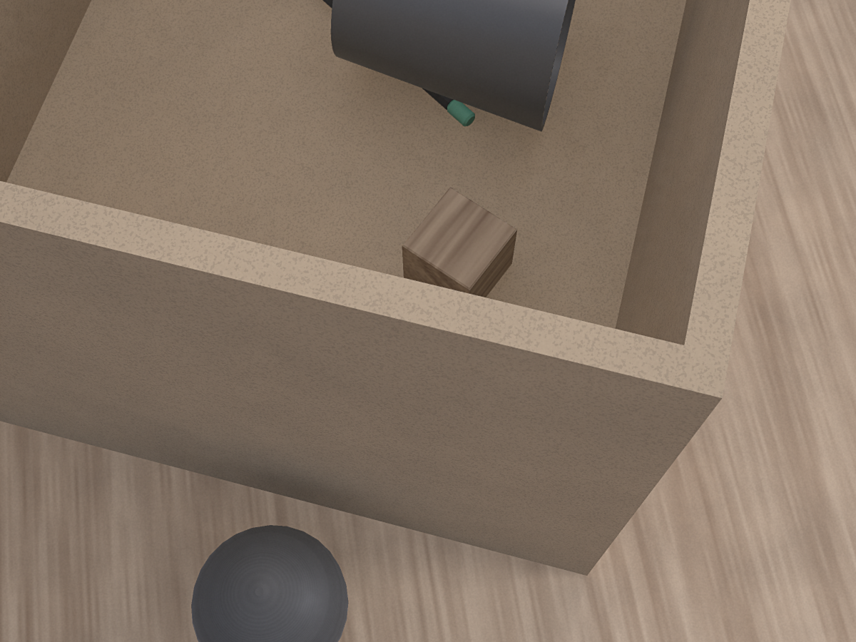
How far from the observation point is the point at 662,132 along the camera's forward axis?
481 millimetres

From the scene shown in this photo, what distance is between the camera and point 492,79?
1.513 feet

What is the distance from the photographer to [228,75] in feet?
1.72

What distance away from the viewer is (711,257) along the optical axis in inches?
9.75

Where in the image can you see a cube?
(459, 247)

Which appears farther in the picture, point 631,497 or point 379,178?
point 379,178

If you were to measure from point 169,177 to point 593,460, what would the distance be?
0.28m

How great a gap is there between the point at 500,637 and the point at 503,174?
0.20 metres

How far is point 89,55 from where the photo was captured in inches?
20.84

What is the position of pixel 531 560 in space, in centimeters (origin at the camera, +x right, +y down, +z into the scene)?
(4.1, 9.5, 43.9)

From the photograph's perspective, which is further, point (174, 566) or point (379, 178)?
point (379, 178)

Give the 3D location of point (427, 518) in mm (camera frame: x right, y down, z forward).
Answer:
(0, 74, 418)

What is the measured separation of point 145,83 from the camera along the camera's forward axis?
52.3cm

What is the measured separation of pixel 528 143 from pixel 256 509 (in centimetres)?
20.5

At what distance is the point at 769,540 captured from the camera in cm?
44.3

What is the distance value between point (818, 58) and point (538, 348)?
1.179 ft

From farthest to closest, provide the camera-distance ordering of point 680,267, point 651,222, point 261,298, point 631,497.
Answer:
point 651,222 → point 631,497 → point 680,267 → point 261,298

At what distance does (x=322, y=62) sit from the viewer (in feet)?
1.73
